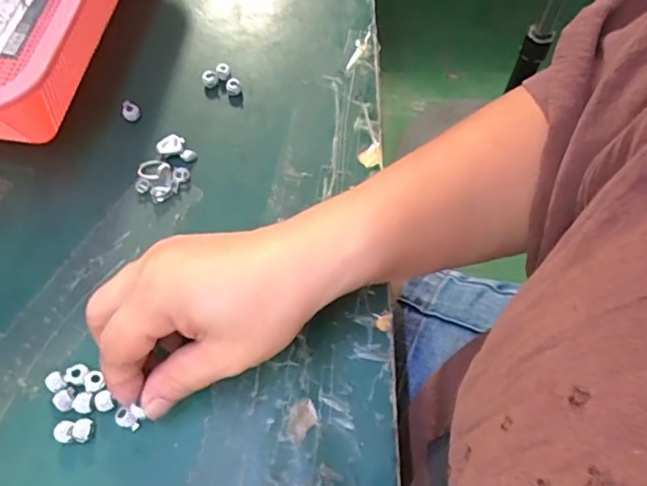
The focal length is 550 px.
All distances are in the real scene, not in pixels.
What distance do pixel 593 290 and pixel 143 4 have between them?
38.2 cm

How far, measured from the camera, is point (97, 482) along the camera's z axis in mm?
274

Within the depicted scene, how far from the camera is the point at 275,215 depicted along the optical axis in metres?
0.339

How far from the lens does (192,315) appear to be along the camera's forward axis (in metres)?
0.235

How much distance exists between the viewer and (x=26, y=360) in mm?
302

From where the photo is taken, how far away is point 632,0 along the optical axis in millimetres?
302

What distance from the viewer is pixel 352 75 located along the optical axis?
1.254 feet

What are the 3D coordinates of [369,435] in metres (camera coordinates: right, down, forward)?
(0.023, 0.098, 0.282)

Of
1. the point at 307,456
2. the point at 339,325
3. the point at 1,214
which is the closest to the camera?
the point at 307,456

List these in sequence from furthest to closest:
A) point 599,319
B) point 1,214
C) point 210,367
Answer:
1. point 1,214
2. point 210,367
3. point 599,319

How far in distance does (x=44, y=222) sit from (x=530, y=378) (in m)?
0.286

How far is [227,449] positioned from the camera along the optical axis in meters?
0.279

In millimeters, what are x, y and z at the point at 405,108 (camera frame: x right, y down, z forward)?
(191, -314, 1289)

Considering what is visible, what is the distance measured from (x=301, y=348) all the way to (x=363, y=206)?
0.086m

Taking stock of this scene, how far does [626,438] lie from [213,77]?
0.318 metres

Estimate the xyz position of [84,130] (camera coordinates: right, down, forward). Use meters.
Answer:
(-0.159, -0.075, 0.366)

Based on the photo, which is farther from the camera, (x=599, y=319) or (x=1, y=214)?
(x=1, y=214)

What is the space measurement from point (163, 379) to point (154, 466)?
5.3cm

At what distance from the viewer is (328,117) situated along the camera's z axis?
36.9cm

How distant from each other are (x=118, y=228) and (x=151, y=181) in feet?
0.116

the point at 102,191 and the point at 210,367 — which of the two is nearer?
the point at 210,367

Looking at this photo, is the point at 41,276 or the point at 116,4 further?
the point at 116,4

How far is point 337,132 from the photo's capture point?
364mm
